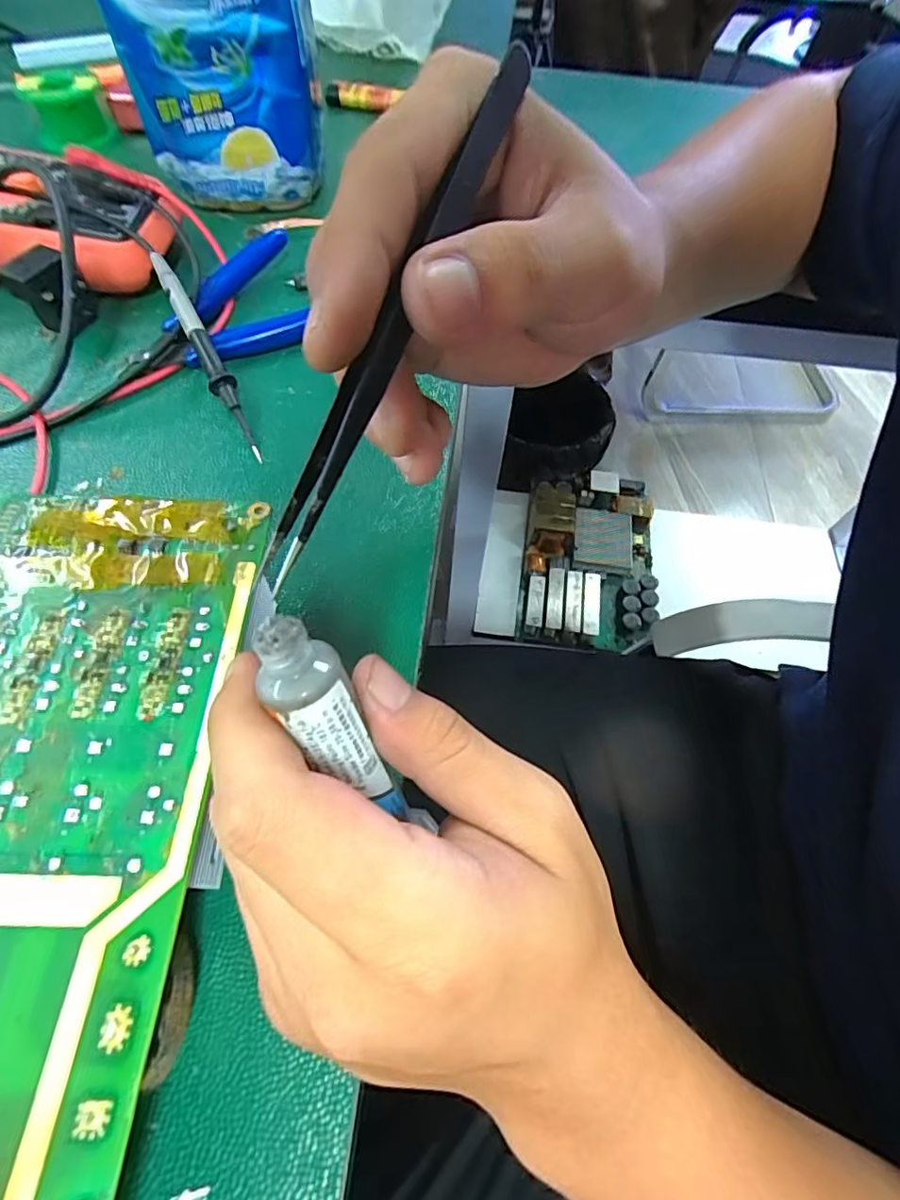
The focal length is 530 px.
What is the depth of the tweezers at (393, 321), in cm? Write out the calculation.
Edges: (527, 56), (263, 575)
Real size parallel to the image plane ≈ 12.1 cm
Apparent size = √((527 - 263)² + (575 - 56)²) = 582 px
Distance = focal length · real size / apparent size = 530 · 12.1 / 582 = 11.0 cm
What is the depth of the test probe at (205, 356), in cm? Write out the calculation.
Edges: (156, 252), (261, 463)
Real size parallel to the image plane ≈ 11.3 cm
Apparent size = √((261 - 156)² + (463 - 252)²) = 236 px
Distance = focal length · real size / apparent size = 530 · 11.3 / 236 = 25.4 cm
